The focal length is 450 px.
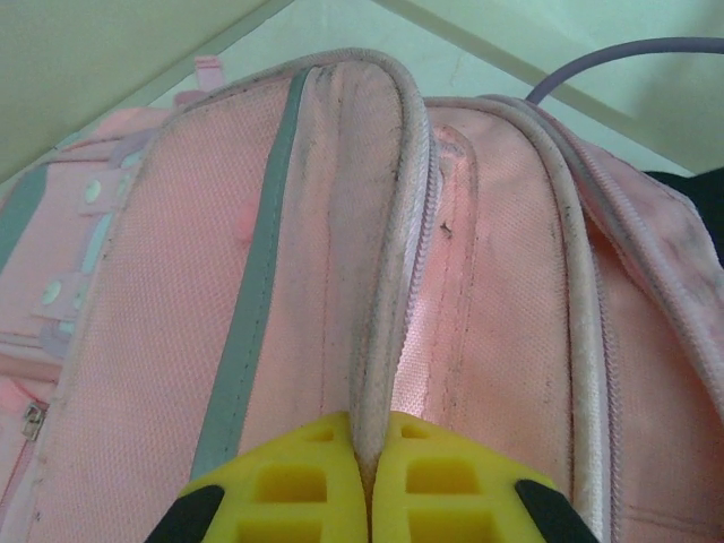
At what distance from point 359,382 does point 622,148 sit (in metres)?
0.524

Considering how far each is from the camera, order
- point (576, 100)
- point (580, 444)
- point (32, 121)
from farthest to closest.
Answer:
point (576, 100) → point (32, 121) → point (580, 444)

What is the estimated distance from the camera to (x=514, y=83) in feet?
1.689

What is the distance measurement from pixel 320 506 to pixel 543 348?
0.218 feet

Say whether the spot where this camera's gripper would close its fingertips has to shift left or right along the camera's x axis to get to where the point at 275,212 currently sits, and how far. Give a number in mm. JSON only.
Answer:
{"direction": "left", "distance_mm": 27}

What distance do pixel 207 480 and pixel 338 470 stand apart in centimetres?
2.0

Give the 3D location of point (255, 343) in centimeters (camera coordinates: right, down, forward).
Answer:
(-3.0, 2.0, 12.2)

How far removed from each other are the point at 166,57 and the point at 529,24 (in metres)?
0.422

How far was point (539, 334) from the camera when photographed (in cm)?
10.5

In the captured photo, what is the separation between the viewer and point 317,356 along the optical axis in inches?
4.41

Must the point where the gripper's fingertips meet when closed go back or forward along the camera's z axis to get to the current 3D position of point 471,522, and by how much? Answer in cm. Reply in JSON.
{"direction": "back", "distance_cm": 3.5}

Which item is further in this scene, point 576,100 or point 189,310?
point 576,100

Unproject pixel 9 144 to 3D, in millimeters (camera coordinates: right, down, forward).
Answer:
(-305, -110, 381)

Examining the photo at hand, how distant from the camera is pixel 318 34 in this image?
508 millimetres

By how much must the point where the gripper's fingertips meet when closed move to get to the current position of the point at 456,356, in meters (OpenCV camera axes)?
(0.021, -0.014, 0.016)

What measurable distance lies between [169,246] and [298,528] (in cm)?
10.8

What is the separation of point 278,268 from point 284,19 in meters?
0.489

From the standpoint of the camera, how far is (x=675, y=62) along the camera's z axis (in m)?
0.480

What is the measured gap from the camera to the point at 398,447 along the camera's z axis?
2.93 inches

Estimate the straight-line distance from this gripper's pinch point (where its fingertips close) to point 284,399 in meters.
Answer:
0.030

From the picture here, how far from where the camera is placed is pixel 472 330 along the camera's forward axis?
0.363 feet

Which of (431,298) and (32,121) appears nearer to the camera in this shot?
(431,298)

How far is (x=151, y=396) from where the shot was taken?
0.431ft

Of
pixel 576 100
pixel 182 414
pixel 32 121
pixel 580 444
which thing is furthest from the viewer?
pixel 576 100

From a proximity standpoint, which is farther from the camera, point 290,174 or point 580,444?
point 290,174

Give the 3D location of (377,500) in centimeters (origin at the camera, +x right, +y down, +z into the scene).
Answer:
(0.2, 3.1, 6.0)

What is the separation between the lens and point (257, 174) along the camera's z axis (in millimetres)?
139
